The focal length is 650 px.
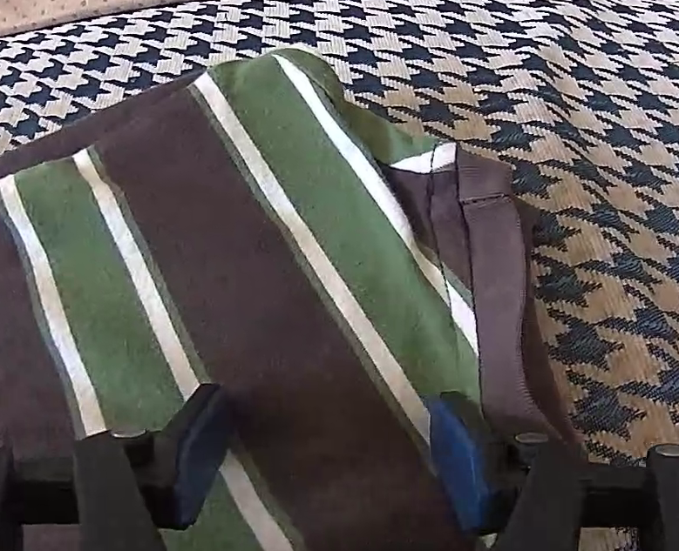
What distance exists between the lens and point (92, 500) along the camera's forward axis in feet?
0.243

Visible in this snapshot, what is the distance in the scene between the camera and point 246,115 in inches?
7.77

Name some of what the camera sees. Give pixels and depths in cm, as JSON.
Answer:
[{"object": "grey hem", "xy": [500, 294], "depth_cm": 16.3}]

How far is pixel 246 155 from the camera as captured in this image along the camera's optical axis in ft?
0.633

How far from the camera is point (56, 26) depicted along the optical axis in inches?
12.50

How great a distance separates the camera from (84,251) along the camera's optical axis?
175 millimetres

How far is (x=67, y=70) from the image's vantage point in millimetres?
275

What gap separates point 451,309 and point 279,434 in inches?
2.10

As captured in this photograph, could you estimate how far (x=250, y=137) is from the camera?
195mm

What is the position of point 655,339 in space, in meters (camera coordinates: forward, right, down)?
(0.169, 0.090, 0.019)

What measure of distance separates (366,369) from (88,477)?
3.46 inches

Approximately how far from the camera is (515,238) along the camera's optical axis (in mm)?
172

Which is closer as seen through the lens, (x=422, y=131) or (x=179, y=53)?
(x=422, y=131)

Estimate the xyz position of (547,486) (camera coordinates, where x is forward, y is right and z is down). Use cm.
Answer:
(8.0, 2.8, 2.8)

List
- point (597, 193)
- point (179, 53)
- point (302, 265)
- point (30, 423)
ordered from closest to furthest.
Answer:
1. point (30, 423)
2. point (302, 265)
3. point (597, 193)
4. point (179, 53)

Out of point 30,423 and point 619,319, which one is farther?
point 619,319

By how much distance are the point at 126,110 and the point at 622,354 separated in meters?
0.170

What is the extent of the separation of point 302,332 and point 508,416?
5.5 cm
